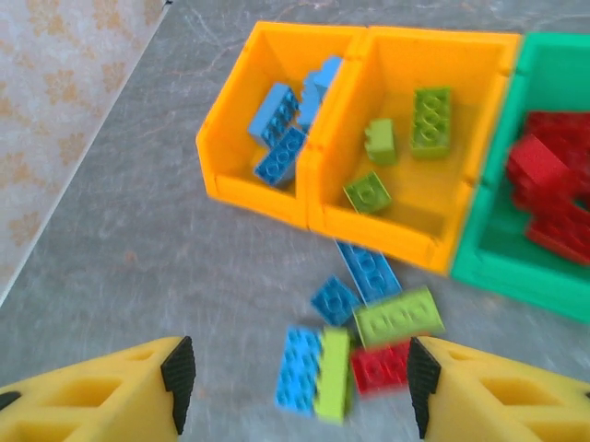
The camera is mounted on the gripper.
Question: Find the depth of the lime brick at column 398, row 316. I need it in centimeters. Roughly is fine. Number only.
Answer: 29

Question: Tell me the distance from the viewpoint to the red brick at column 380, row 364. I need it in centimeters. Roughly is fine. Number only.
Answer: 27

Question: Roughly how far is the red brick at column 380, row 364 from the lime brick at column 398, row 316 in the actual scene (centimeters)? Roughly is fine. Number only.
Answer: 4

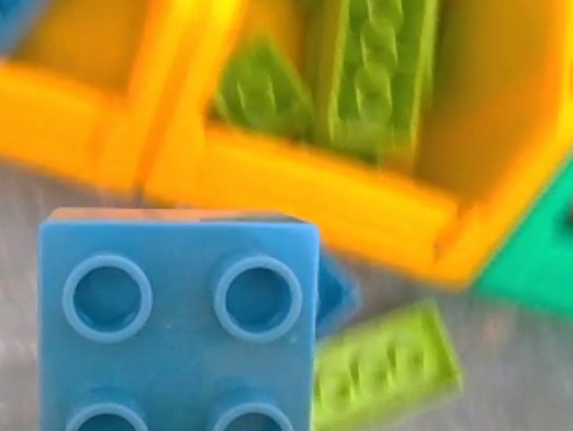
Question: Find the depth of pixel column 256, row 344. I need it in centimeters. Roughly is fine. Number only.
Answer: 8

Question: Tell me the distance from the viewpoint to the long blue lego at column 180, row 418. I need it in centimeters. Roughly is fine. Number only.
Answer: 8

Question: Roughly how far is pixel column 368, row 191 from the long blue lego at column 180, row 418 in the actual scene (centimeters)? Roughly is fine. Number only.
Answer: 17

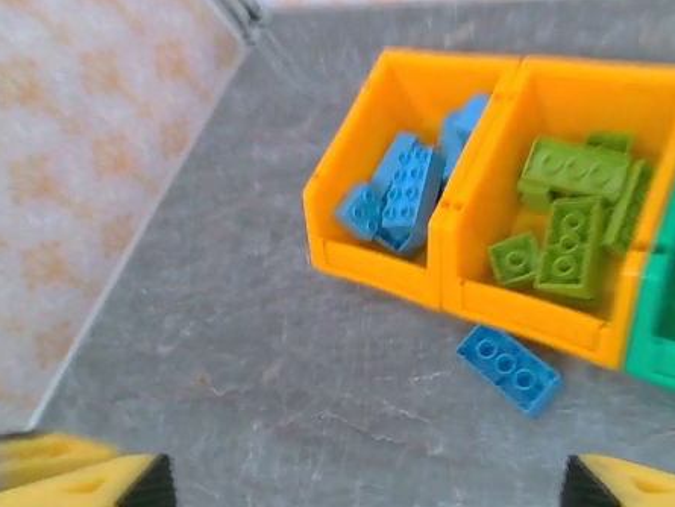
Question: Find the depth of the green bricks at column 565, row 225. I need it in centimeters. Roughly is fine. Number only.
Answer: 38

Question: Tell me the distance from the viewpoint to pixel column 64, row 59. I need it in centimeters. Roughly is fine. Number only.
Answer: 64

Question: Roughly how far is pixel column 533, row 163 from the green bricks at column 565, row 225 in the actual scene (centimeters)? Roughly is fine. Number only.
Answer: 5

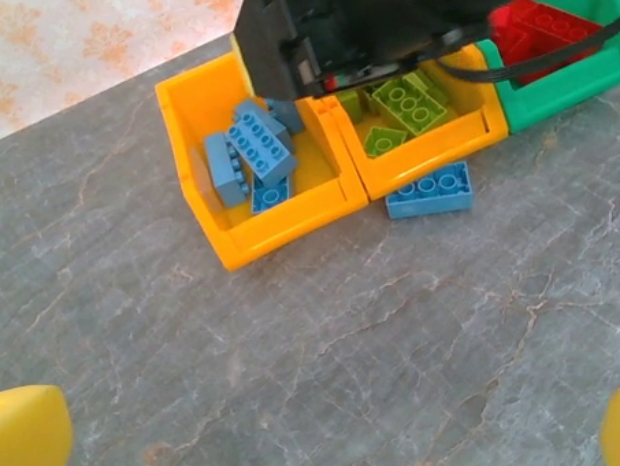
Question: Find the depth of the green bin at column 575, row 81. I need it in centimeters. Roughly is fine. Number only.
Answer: 40

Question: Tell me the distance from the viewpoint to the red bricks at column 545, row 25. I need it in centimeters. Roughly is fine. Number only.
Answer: 44

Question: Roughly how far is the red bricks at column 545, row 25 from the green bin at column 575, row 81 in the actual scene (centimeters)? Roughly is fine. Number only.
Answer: 7

